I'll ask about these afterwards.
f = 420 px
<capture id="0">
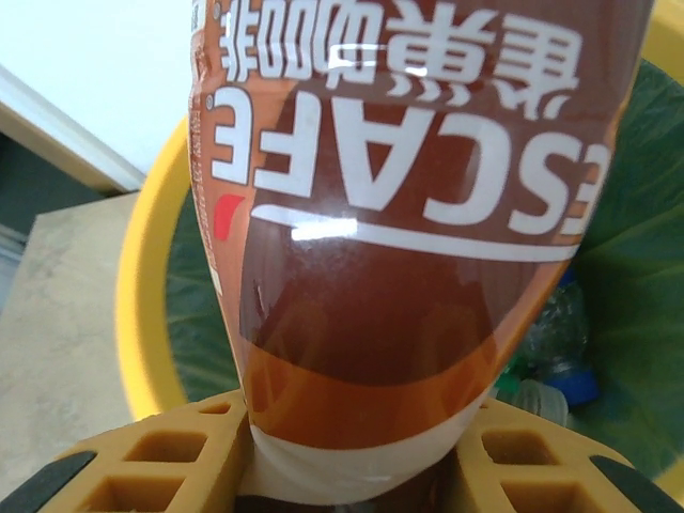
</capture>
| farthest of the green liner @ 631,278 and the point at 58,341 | The point at 58,341 |
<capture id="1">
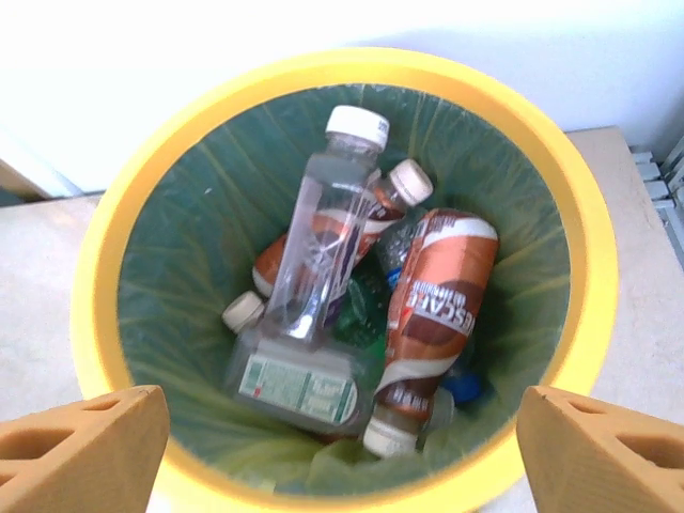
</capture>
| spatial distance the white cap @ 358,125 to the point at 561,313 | 15.7 cm |
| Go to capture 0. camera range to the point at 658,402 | 17.2 cm |
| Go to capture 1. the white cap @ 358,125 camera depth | 26.3 cm |
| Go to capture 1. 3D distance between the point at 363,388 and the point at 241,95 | 21.3 cm |
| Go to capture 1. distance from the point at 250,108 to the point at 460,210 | 16.8 cm |
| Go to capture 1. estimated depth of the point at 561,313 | 19.8 cm |
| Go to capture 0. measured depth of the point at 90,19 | 45.9 cm |
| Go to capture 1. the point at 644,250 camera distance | 48.7 cm |
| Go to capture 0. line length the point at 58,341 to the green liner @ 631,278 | 72.9 cm |
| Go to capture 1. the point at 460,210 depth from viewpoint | 31.6 cm |
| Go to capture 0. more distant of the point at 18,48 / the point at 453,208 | The point at 18,48 |
